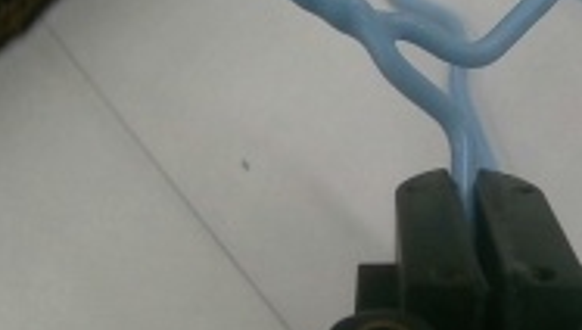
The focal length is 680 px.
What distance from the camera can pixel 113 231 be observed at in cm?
22.1

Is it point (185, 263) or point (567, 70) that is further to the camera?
point (185, 263)

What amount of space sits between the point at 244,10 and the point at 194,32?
1.8 centimetres

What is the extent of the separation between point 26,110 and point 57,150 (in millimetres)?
22

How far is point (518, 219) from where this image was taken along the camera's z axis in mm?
88

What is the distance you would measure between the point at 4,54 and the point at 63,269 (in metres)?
0.088

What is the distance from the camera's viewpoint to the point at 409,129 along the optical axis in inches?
7.67

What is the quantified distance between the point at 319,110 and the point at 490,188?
112 mm

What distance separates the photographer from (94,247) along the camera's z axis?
8.72 inches

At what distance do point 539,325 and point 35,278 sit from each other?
0.188 meters

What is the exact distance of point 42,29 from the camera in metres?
0.261

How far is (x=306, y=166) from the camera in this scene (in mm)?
203

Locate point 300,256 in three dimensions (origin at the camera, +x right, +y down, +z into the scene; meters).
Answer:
(0.003, 0.026, 0.194)

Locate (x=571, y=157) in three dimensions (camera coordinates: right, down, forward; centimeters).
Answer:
(7.6, -0.2, 17.4)

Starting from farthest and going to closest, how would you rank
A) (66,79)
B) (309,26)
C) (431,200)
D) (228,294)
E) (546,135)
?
(66,79), (309,26), (228,294), (546,135), (431,200)

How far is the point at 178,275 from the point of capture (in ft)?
0.679

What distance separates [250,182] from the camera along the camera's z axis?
20.9 cm

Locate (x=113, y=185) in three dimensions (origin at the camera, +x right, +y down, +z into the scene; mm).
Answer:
(-55, 7, 227)

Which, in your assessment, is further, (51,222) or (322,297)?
(51,222)

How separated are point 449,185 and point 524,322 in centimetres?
3.7

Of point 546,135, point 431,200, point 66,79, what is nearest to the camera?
point 431,200

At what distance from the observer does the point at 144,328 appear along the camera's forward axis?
20.6 centimetres

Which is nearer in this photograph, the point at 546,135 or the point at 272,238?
the point at 546,135
